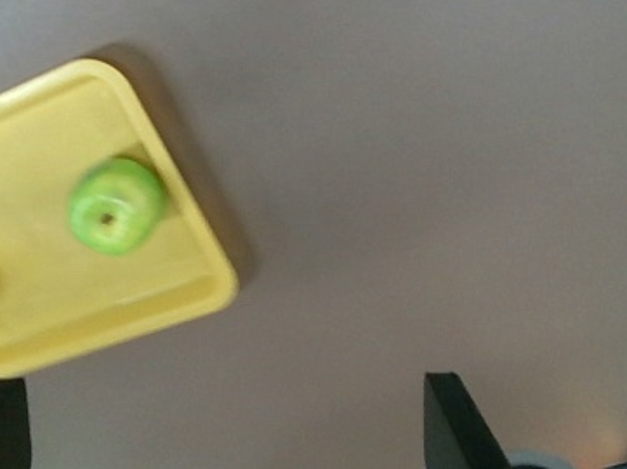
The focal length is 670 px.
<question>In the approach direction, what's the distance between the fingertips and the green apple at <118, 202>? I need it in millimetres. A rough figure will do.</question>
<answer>approximately 393 mm</answer>
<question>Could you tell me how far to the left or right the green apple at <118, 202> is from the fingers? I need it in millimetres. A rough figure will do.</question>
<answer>left: 112 mm</answer>
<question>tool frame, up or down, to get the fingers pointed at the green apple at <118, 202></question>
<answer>down</answer>
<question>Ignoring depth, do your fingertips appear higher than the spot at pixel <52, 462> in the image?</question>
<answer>yes</answer>
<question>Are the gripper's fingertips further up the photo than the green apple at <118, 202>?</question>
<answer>no</answer>
